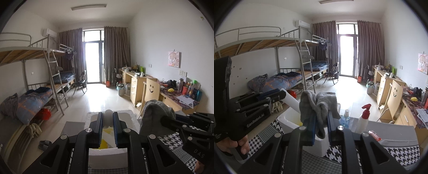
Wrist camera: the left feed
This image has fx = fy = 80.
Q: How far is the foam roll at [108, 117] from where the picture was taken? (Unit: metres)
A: 0.124 metres.
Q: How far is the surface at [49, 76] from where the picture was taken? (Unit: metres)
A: 1.381 metres.
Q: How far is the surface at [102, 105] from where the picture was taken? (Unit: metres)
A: 2.025 metres.
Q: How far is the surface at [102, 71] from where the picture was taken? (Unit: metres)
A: 3.606 metres.
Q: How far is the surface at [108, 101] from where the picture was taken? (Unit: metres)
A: 2.272 metres.
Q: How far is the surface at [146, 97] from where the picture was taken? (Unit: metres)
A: 1.265 metres.
